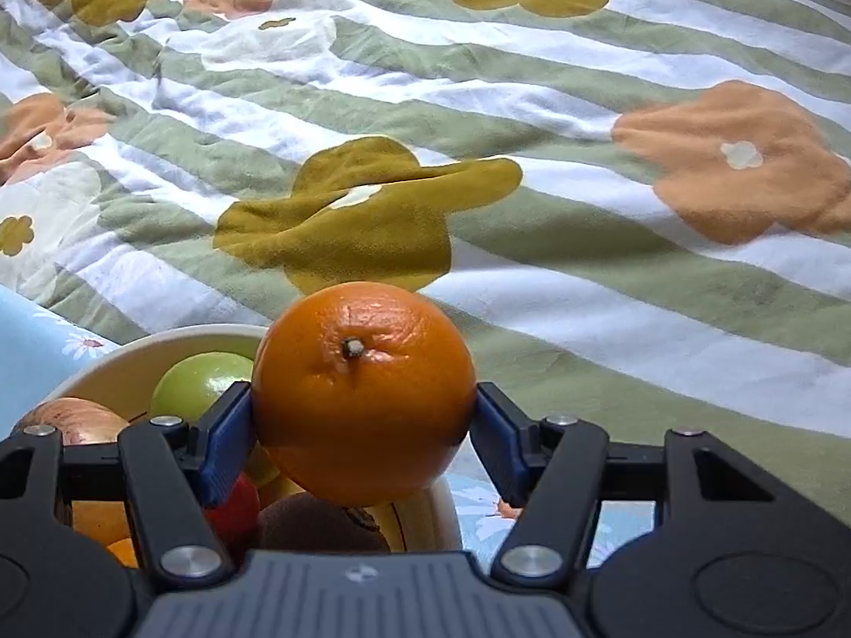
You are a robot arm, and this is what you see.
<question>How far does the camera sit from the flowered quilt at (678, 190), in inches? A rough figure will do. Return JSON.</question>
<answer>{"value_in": 19}</answer>
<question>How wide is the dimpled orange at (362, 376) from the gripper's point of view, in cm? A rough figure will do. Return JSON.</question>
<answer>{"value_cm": 5}</answer>
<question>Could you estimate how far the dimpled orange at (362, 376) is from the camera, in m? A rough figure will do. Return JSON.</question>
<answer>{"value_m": 0.12}</answer>
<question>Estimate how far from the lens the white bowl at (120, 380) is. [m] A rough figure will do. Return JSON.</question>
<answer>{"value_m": 0.24}</answer>
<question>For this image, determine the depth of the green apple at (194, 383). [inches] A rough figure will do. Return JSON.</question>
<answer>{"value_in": 7}</answer>
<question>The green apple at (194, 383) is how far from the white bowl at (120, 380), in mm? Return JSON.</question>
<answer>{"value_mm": 68}</answer>
